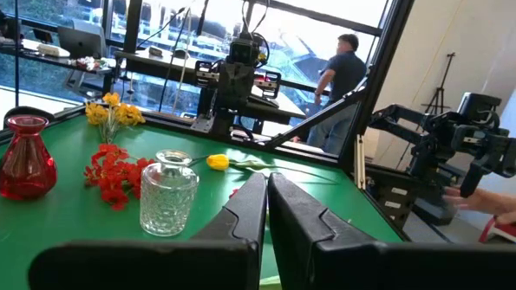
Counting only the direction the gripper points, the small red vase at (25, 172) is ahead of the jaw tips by 0.221 metres.
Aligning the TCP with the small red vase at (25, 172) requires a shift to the left.
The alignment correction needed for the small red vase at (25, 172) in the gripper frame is 0.287 metres to the left and 0.109 metres down.
